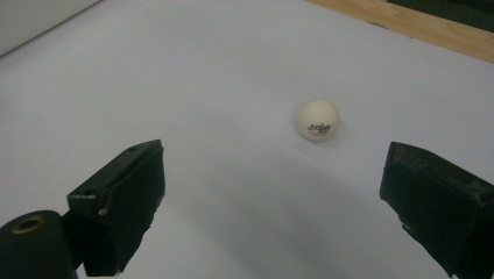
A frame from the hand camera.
* **the white ball at (x=318, y=116) width:** 37 millimeters
